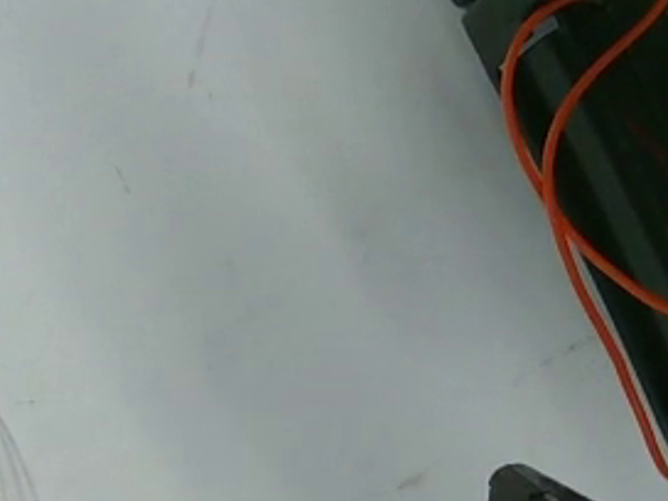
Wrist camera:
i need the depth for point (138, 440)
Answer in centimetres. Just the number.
31.1

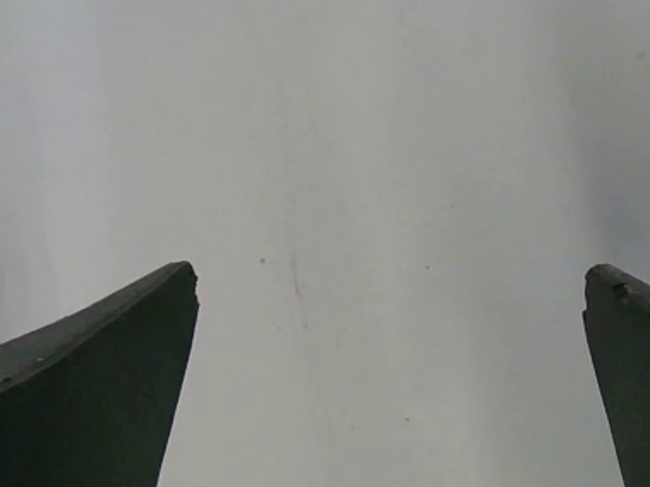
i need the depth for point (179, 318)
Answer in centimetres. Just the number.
14.3

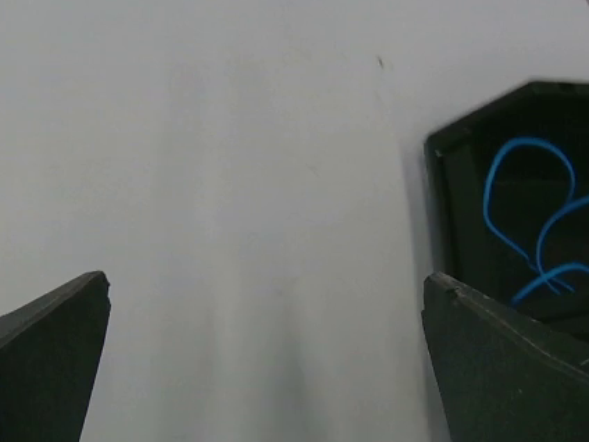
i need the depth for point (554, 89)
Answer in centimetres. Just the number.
27.6

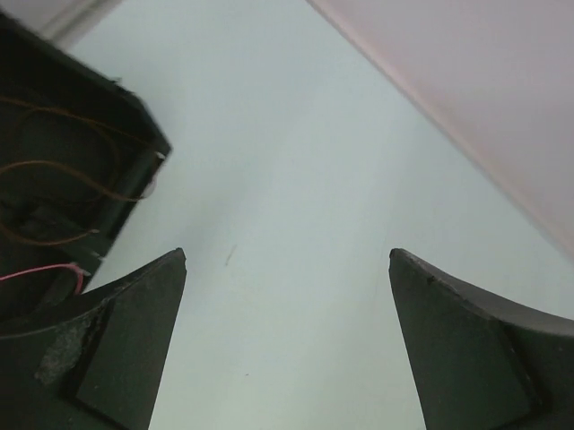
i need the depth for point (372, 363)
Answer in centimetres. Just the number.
44.1

